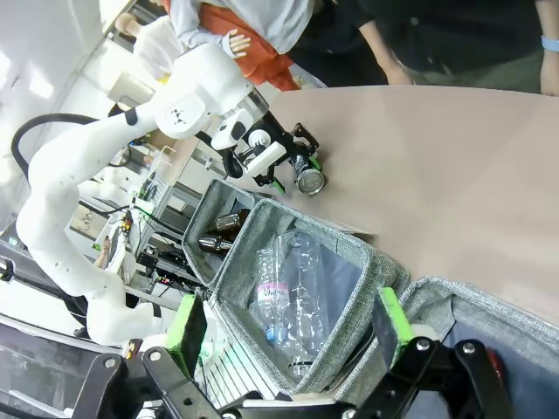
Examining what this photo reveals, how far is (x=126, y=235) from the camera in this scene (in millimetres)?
2343

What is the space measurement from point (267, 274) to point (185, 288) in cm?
191.5

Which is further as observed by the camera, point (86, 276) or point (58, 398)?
point (58, 398)

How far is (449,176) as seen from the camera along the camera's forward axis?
421 mm

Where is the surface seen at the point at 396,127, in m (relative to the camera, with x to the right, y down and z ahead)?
(0.215, -0.167, 0.546)

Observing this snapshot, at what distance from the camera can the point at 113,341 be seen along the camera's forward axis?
71.0 cm

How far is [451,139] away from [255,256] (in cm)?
40.9

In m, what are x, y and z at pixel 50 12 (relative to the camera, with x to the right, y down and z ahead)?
(-2.424, -2.154, 2.178)

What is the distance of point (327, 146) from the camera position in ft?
2.242

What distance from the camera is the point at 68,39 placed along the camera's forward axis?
2.863m

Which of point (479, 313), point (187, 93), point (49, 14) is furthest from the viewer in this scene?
point (49, 14)

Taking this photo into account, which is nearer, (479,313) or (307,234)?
(479,313)

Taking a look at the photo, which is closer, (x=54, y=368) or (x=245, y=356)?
(x=245, y=356)

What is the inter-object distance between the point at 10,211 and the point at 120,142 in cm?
501.2

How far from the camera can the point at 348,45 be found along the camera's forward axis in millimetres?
971

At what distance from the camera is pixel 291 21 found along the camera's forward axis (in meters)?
0.904

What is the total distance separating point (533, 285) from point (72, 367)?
4535 mm

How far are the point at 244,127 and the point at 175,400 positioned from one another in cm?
49.7

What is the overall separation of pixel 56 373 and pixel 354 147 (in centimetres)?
432.5

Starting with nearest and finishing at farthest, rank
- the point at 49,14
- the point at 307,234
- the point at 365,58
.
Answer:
the point at 307,234
the point at 365,58
the point at 49,14

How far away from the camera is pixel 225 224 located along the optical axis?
0.774 m

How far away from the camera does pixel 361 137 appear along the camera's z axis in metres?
0.610

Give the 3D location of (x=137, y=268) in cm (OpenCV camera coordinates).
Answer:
(-109.3, 39.4, 224.1)
